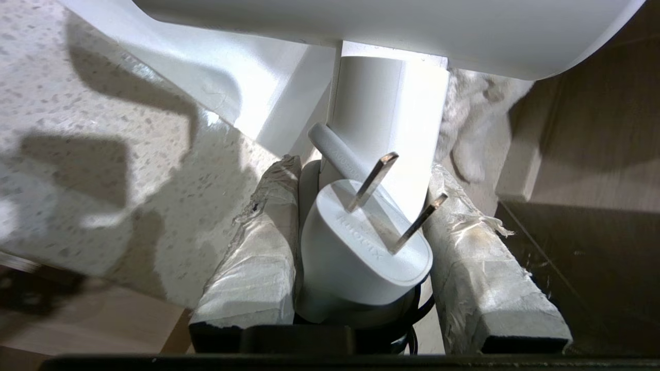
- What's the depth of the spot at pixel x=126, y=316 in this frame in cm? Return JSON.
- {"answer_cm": 67.6}
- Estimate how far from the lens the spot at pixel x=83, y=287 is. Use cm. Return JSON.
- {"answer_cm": 62.3}
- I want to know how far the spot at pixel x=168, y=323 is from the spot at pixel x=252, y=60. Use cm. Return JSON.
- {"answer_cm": 62.7}
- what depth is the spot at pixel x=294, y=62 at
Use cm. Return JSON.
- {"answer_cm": 42.2}
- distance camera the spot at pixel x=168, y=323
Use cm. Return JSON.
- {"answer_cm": 73.1}
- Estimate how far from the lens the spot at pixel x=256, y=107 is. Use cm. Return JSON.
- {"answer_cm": 40.3}
